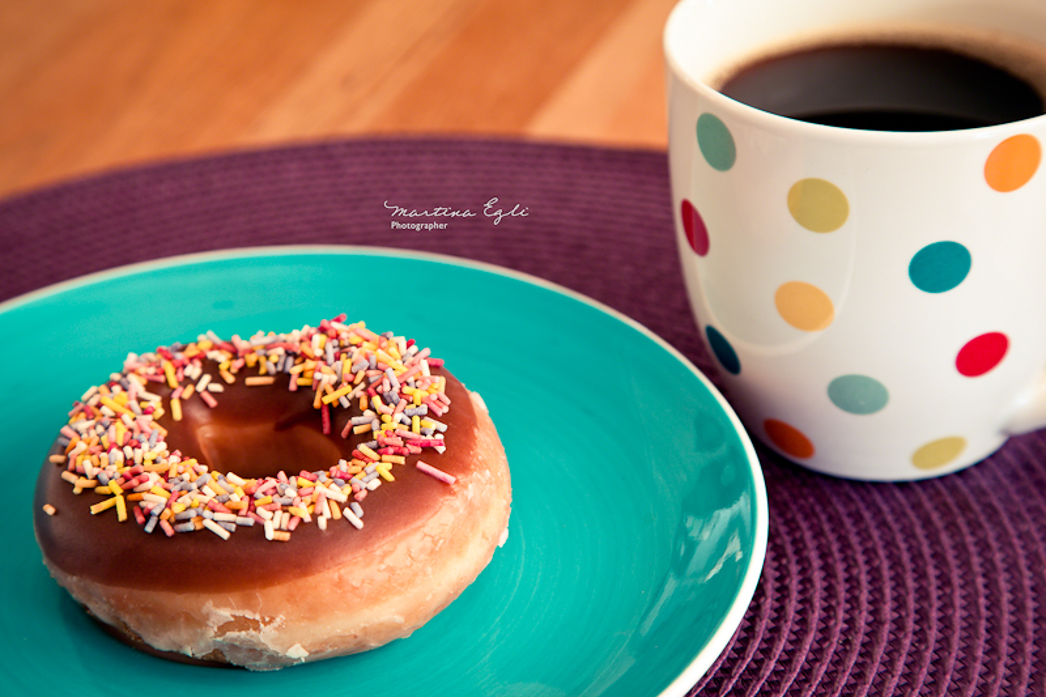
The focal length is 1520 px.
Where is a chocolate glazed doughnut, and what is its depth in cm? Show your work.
Pixel: (273, 497)
Edge pixels: (34, 521), (505, 470)
Size in pixels = √((505 - 34)² + (521 - 470)²) = 474 px
Actual size ≈ 9.4 cm
Depth = focal length × actual size / size in pixels = 1520 × 9.4 / 474 = 30.1 cm
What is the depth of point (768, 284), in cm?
31.7
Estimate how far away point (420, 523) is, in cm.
29.7
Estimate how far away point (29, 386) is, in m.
0.350
